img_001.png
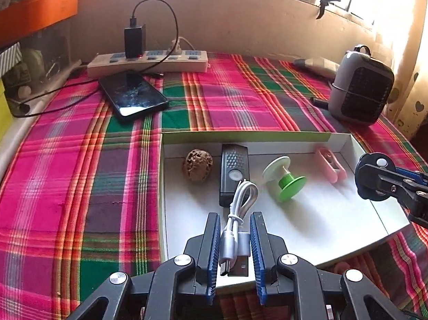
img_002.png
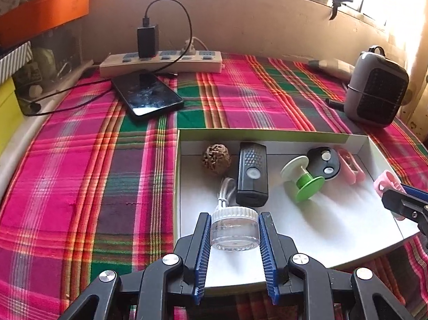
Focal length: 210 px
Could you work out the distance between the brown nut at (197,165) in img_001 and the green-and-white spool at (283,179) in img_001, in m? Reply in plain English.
Between the brown nut at (197,165) in img_001 and the green-and-white spool at (283,179) in img_001, the distance is 0.081 m.

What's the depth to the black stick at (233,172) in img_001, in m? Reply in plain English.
The range from the camera to the black stick at (233,172) in img_001 is 0.192 m.

